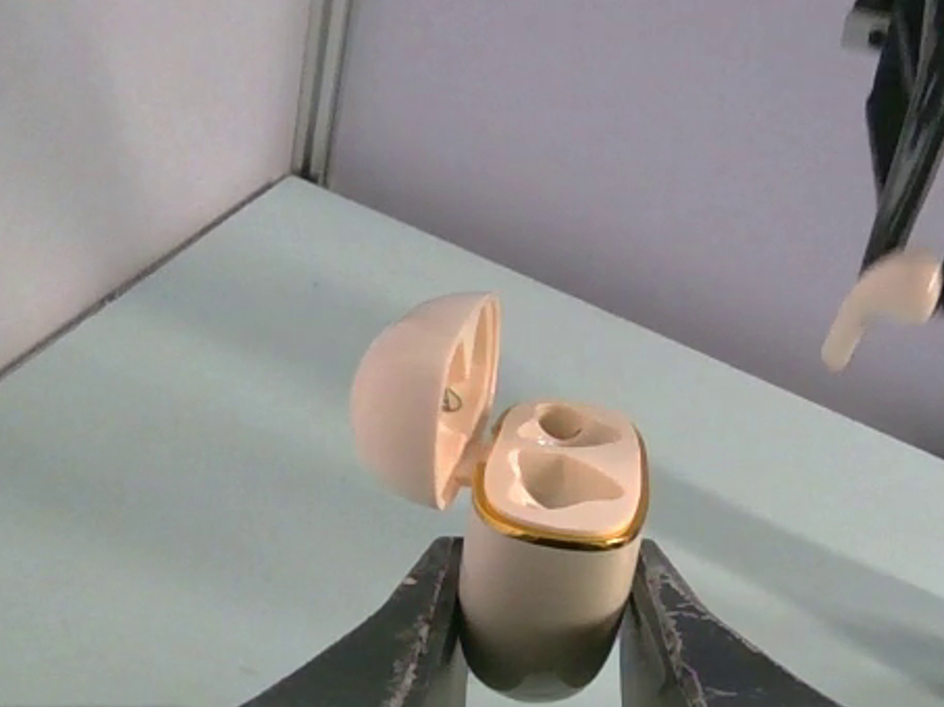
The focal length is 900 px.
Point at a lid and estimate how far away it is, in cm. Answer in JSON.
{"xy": [423, 381], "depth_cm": 10.4}
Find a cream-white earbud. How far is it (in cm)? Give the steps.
Pixel: (895, 296)
Endpoints: (828, 333), (941, 266)
Size in pixels = √((941 − 828)² + (333 − 266)²) = 131 px
Physical size ≈ 2.9 cm
Depth = focal length × physical size / size in pixels = 900 × 2.9 / 131 = 19.9 cm
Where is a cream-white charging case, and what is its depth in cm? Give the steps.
Pixel: (552, 464)
Endpoints: (425, 302), (608, 654)
Size in pixels = √((608 − 425)² + (654 − 302)²) = 397 px
Physical size ≈ 5.1 cm
Depth = focal length × physical size / size in pixels = 900 × 5.1 / 397 = 11.6 cm
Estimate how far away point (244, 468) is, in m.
0.565
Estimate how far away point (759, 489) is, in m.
0.707
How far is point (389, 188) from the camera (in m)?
0.870
